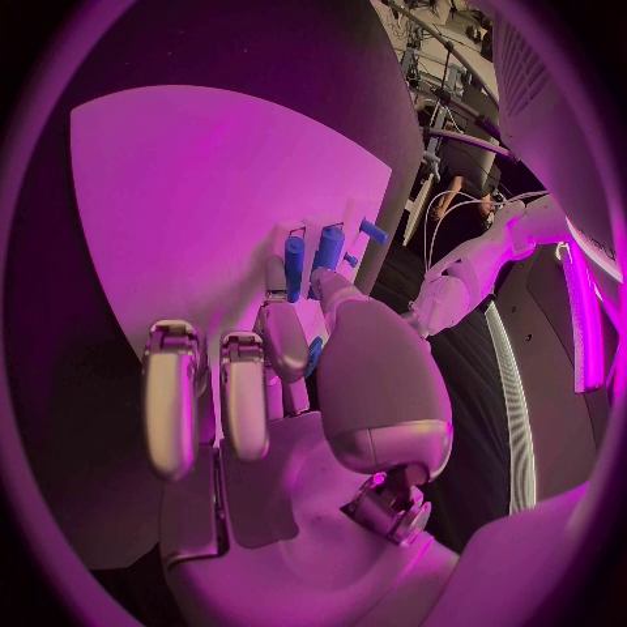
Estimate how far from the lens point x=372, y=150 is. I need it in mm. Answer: 180
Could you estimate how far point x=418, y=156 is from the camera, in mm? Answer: 408
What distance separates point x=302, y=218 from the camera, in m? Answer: 0.141
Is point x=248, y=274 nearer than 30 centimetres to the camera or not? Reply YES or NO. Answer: YES
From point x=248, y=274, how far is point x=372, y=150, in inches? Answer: 7.9
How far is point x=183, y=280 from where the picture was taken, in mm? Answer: 82
